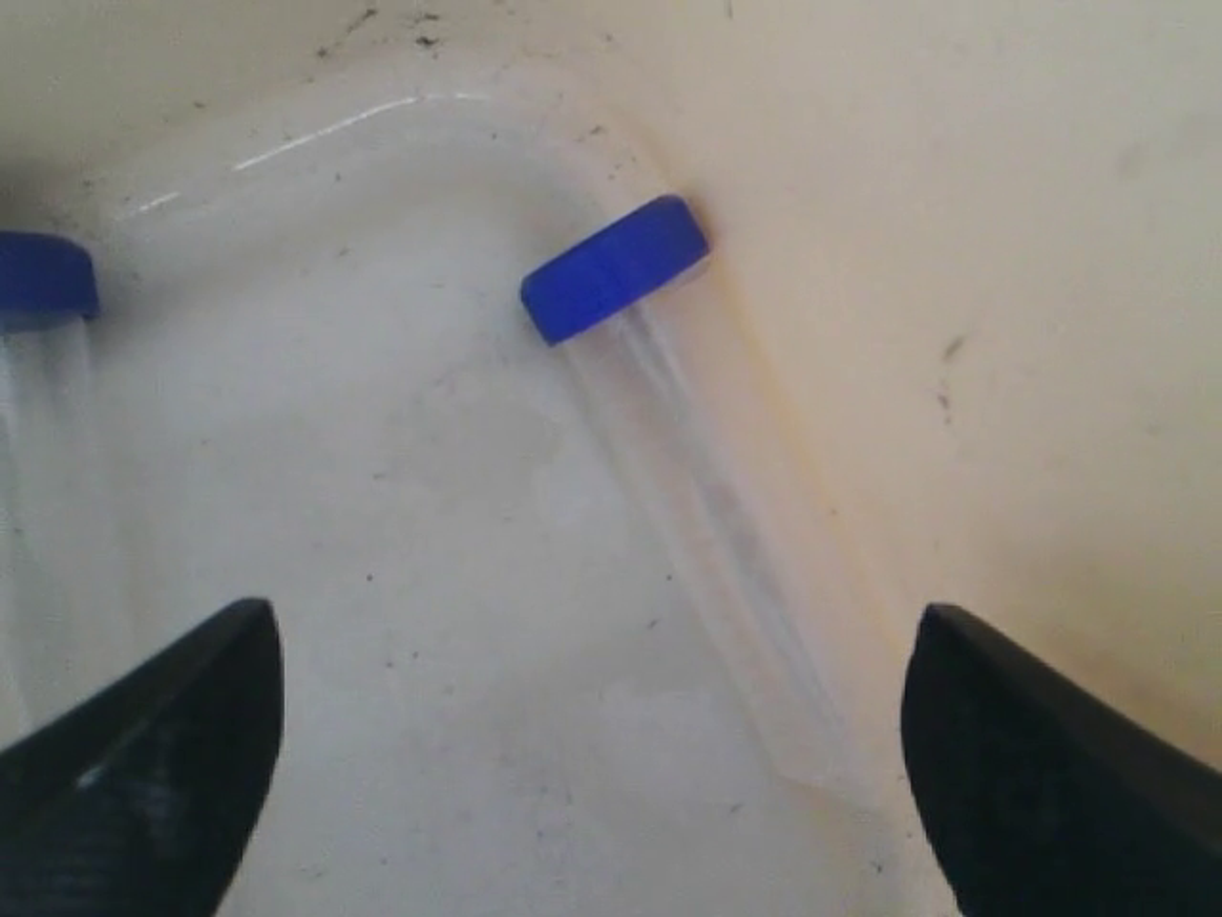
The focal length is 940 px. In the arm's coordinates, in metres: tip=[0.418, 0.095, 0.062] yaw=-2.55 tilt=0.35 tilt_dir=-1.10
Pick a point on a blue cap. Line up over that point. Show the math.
Blue cap: at (631, 258)
Where the gripper would land: (584, 578)
Offset right in the picture ≈ 0.005 m
Offset up in the picture ≈ 0.058 m
Picture right, in the arm's axes = (cos(yaw), sin(yaw)) = (cos(-2.55), sin(-2.55)) = (-0.830, -0.558)
Picture up, in the arm's axes = (-sin(yaw), cos(yaw)) = (0.558, -0.830)
Move = offset right × picture right + offset up × picture up = 0.005 × (-0.830, -0.558) + 0.058 × (0.558, -0.830) = (0.028, -0.051) m
New position = tip + move = (0.418, 0.095) + (0.028, -0.051) = (0.446, 0.044) m
Length of the move = √(0.028² + (-0.051)²) = 0.058 m
Lined up before the move (within 0.02 m)? 0.058 ≥ 0.02, so no
